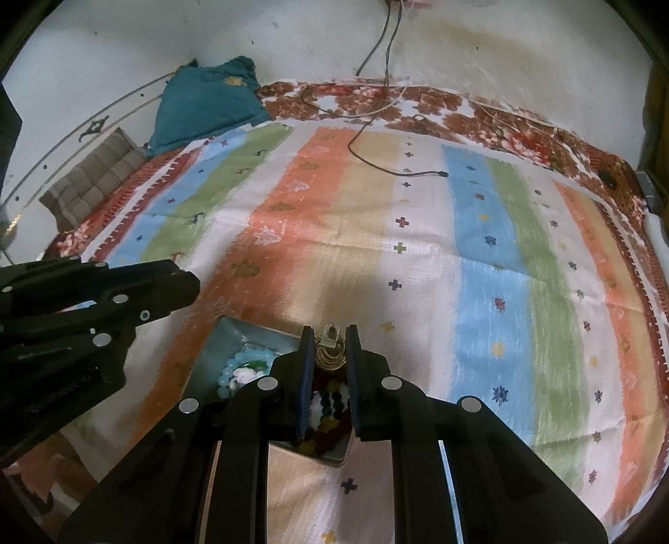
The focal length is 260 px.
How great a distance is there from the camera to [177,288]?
0.349 feet

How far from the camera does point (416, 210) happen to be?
1.258 feet

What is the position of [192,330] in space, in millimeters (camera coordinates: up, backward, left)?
(-65, -261, 164)

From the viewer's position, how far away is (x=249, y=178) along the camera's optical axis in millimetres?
462

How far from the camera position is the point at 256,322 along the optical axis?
278 mm

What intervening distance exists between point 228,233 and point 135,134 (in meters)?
0.805

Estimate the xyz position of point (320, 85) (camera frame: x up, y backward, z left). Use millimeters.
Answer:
(711, -779, 51)

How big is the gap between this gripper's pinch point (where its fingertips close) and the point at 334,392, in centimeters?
12.4

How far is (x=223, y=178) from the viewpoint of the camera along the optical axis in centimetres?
47.5

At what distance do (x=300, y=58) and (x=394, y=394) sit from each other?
1.108 m

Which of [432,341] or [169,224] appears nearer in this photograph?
[432,341]

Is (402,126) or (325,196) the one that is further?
(402,126)

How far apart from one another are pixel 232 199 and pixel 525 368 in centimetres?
50.8

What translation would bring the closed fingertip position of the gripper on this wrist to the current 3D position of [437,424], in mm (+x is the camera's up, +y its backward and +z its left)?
(-9, 66, -30)

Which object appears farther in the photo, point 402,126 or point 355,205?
point 402,126

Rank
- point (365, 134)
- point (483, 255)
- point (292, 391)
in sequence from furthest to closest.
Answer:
1. point (365, 134)
2. point (483, 255)
3. point (292, 391)

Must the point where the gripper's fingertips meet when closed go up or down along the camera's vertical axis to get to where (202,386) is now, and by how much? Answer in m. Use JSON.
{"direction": "down", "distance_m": 0.064}

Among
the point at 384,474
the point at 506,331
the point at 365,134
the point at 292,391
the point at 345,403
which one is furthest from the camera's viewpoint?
the point at 365,134

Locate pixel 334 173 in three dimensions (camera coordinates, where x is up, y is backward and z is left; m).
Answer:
(0.187, -0.456, -0.001)

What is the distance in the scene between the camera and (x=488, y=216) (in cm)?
37.3

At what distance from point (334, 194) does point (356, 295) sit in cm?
19.7

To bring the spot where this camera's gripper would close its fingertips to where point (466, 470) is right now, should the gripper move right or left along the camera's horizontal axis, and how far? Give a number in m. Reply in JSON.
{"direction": "right", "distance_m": 0.033}

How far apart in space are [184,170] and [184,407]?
2.103 ft

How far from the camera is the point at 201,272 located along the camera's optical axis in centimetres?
32.1

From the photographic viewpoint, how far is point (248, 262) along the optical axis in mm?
332

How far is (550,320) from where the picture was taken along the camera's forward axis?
0.251m

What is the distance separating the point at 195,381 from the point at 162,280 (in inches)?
4.98
